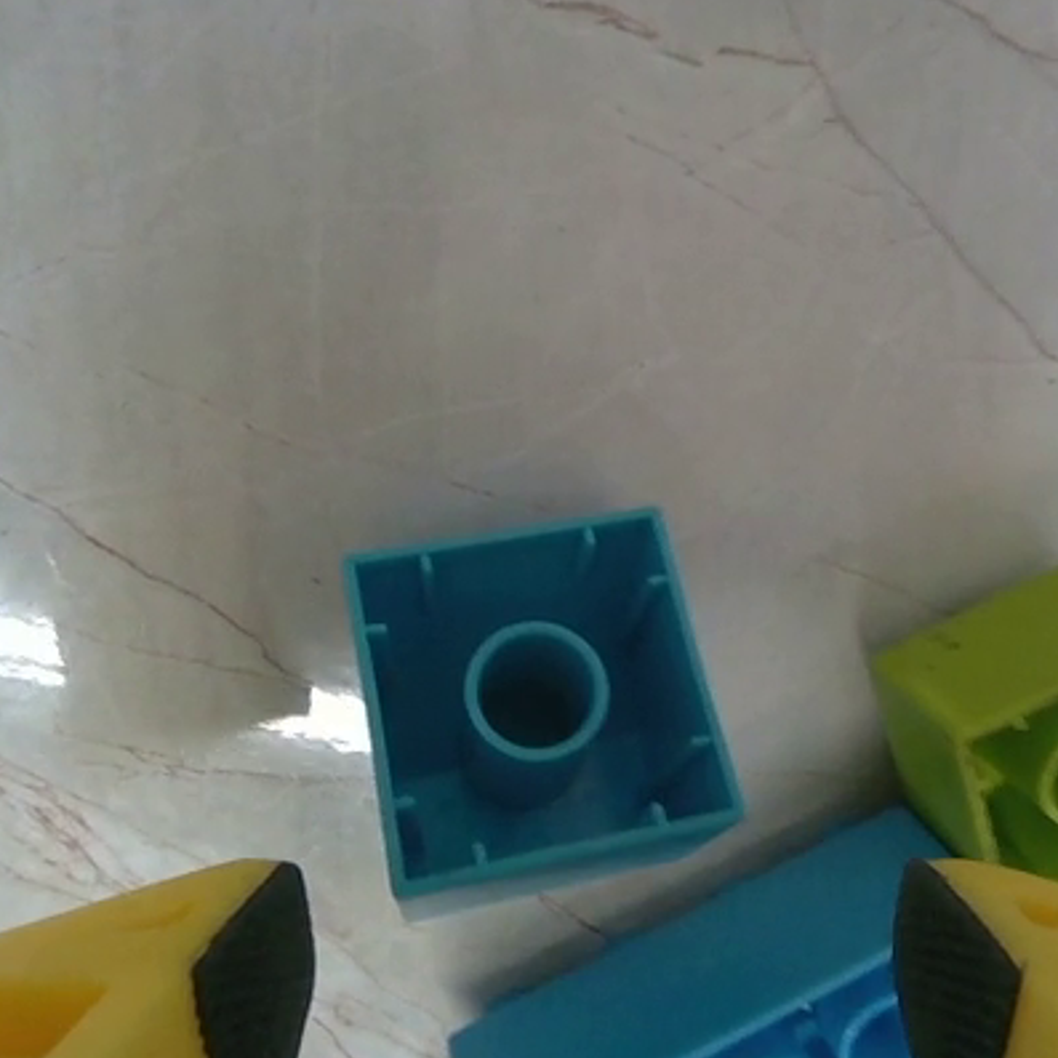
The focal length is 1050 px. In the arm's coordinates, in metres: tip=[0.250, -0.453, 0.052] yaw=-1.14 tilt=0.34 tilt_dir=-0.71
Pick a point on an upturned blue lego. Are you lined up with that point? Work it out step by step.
Upturned blue lego: pixel (539, 704)
Going straight down, the gripper lands at: (558, 826)
Offset right in the image ~ 0.001 m
Offset up in the image ~ 0.009 m
Image right, in the arm's axes = (cos(yaw), sin(yaw)) = (cos(-1.14), sin(-1.14)) = (0.418, -0.909)
Image up, in the arm's axes = (-sin(yaw), cos(yaw)) = (0.909, 0.418)
Move = offset right * image right + offset up * image up = 0.001 * (0.418, -0.909) + 0.009 * (0.909, 0.418) = (0.009, 0.003) m
New position = tip + move = (0.250, -0.453) + (0.009, 0.003) = (0.259, -0.450) m
Length of the move = sqrt(0.009**2 + 0.003**2) = 0.009 m
Lined up (within 0.02 m)? 0.009 < 0.02, so yes
